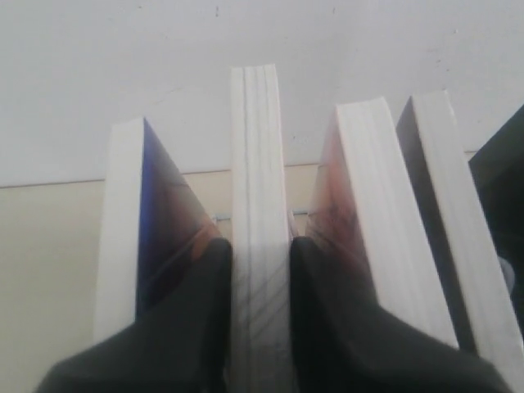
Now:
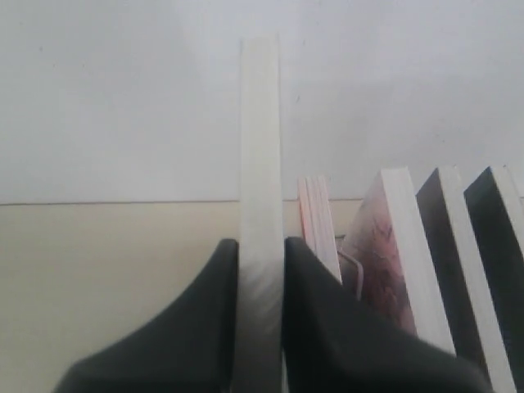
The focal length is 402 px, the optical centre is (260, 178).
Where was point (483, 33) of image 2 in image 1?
out of view
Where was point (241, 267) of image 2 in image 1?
moved
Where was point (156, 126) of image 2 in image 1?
[18, 72]
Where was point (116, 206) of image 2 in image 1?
[24, 192]
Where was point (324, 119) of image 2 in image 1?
[266, 43]
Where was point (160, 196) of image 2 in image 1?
[76, 176]
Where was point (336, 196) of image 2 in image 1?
[307, 161]
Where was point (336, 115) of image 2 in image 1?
[281, 34]
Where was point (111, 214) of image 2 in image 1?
[18, 202]
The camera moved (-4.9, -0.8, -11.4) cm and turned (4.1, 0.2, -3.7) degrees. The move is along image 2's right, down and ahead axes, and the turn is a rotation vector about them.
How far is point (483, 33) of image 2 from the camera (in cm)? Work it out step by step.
In image 1: out of view, so can't triangulate
Depth ≈ 27.0 cm
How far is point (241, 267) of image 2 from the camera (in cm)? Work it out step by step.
In image 1: it moved, so can't triangulate
Depth ≈ 9.9 cm
